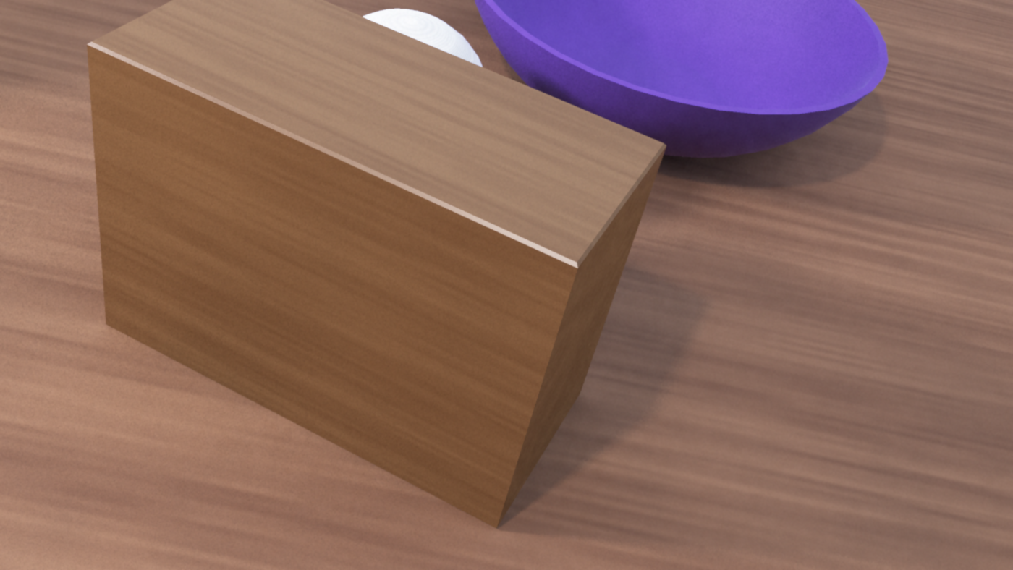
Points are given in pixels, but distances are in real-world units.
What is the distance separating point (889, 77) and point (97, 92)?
37.0cm

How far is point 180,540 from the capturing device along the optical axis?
0.787 feet

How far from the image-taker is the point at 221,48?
0.237 meters

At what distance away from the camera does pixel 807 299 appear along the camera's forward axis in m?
0.351

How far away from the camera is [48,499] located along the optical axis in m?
0.241

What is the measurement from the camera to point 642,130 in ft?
1.174

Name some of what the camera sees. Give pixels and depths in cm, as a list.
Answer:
- bowl [696,64]: 45.1 cm

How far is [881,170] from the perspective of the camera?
42.4cm

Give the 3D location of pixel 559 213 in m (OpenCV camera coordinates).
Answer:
(0.011, -0.014, 0.215)

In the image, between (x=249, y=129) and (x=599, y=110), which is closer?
(x=249, y=129)

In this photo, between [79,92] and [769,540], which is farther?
[79,92]

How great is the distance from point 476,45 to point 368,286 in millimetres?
227

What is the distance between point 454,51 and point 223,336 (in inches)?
4.50

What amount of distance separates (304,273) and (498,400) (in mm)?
52

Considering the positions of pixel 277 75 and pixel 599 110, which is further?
pixel 599 110

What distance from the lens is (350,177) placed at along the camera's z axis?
217 millimetres

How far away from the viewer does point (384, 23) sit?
32.0 cm

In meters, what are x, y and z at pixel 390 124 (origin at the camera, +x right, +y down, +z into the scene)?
(-0.025, -0.034, 0.227)
